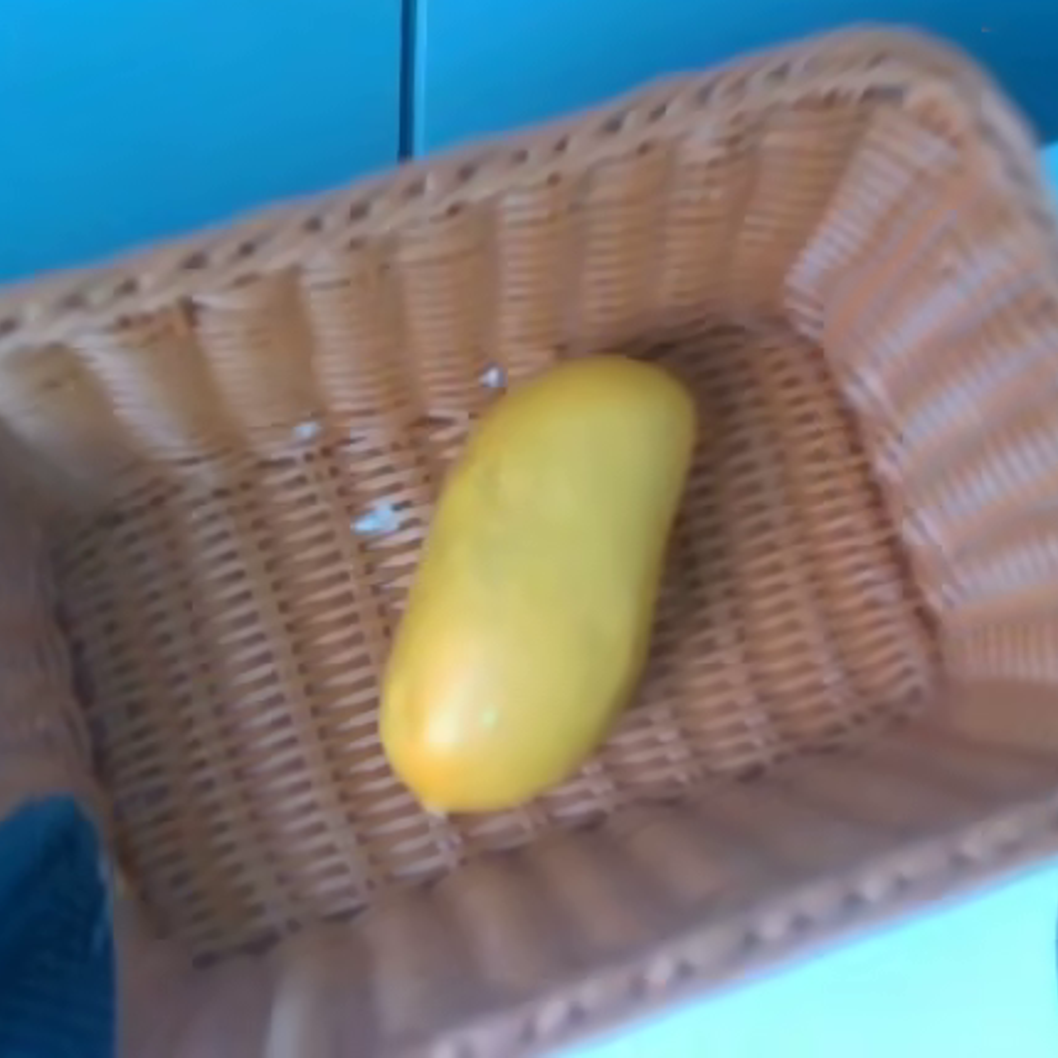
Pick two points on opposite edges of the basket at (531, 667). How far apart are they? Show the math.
True size ≈ 18.4 cm
Endpoints: (379, 179), (638, 1010)
Apparent size = √((638 - 379)² + (1010 - 179)²) = 870 px
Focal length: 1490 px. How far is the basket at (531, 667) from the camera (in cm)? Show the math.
Depth = focal length · true size / apparent size = 1490 · 18.4 / 870 = 31.5 cm
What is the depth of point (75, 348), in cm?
33.3
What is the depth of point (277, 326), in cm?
35.0
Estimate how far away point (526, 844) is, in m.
0.384
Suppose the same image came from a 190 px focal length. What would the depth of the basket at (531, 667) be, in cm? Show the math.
Depth = focal length · true size / apparent size = 190 · 18.4 / 870 = 4.0 cm
